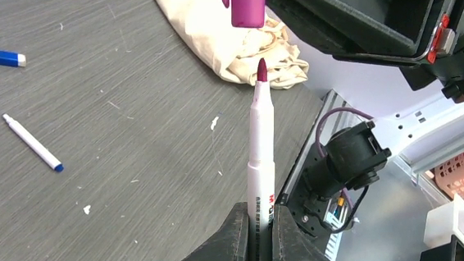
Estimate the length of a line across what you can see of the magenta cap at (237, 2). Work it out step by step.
True size: about 1.4 cm
Endpoints: (223, 2), (265, 2)
Apparent size = 265 - 223 = 42 px
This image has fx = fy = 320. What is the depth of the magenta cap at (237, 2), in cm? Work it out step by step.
Depth = focal length * true size / apparent size = 320 * 1.4 / 42 = 10.7 cm
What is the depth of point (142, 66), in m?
0.487
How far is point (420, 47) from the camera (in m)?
0.134
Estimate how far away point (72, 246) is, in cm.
32.5
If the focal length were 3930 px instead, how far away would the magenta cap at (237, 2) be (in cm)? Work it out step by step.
Depth = focal length * true size / apparent size = 3930 * 1.4 / 42 = 131.0 cm
